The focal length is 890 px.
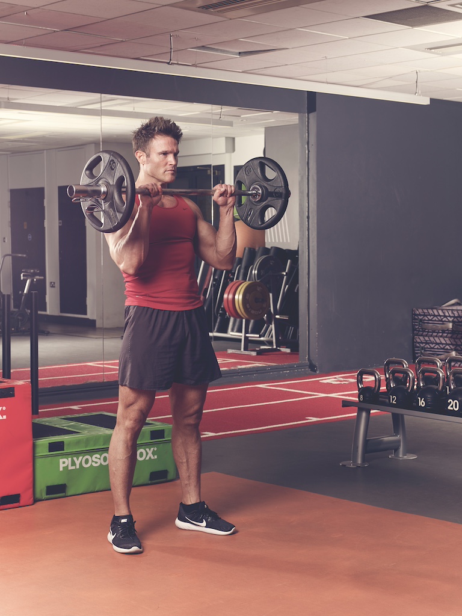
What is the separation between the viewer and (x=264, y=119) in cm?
818

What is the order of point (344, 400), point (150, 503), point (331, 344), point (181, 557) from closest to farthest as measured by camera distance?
point (181, 557), point (150, 503), point (344, 400), point (331, 344)

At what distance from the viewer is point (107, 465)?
13.8 ft

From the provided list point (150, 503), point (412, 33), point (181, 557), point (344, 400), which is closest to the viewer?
point (181, 557)

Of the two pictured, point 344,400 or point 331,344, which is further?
point 331,344

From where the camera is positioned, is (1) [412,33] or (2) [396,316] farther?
(2) [396,316]

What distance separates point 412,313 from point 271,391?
2295 millimetres

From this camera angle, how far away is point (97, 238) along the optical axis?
283 inches

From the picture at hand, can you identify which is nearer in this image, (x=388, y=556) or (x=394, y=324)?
(x=388, y=556)

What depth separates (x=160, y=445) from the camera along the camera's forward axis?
4.23 metres

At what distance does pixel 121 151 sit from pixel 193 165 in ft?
2.98

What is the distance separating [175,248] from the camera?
11.0ft

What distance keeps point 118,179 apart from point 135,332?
0.61 meters

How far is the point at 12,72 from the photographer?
635cm

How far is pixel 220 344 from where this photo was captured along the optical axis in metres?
9.62

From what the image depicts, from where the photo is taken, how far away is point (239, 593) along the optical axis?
2.87 m

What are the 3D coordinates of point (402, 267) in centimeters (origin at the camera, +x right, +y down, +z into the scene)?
(169, -39, 877)

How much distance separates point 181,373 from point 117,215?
2.26 feet

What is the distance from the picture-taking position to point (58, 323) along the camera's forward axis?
7156 mm

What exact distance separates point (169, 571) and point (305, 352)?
17.4 feet

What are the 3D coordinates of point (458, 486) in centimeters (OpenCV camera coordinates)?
(107, 84, 421)

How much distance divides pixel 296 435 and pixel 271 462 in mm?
716

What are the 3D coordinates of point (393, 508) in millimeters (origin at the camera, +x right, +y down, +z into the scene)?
(701, 867, 3855)
